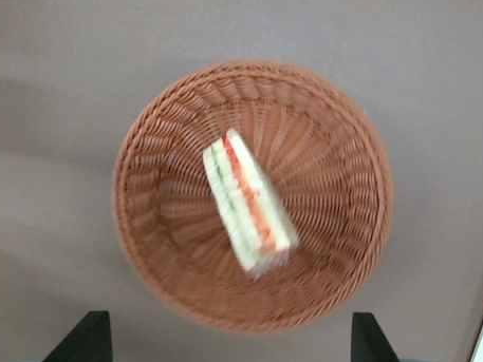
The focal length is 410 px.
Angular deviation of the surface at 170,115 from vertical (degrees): 28
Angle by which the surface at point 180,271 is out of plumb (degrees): 37
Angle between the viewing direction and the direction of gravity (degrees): 11
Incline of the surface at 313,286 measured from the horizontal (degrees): 58
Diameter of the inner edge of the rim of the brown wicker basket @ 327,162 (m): 0.274
